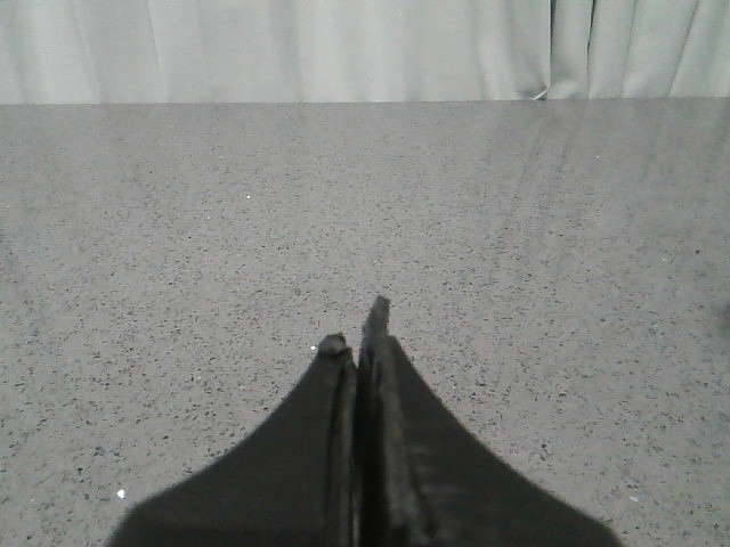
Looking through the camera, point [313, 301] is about 40.7 cm away.
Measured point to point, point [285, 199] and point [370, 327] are 42.8 cm apart.
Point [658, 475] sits 28.9 cm from the camera.
